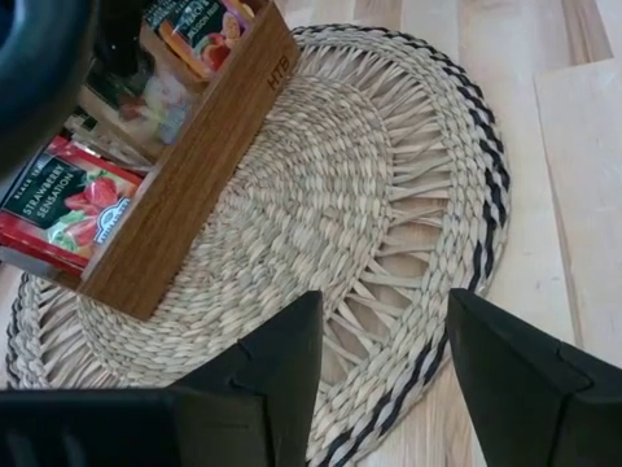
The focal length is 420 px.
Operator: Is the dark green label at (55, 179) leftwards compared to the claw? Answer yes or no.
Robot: Yes.
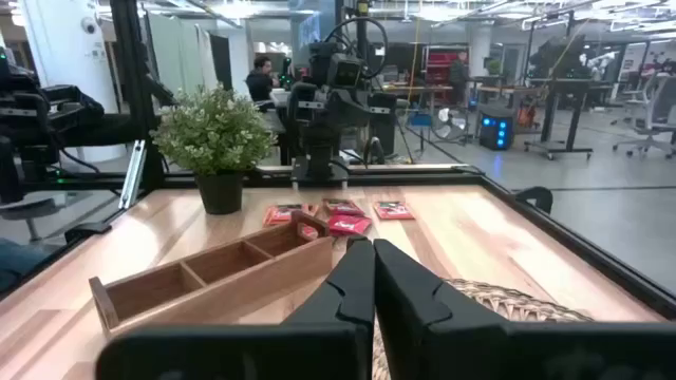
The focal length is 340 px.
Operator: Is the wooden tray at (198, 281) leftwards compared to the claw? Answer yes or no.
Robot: Yes.
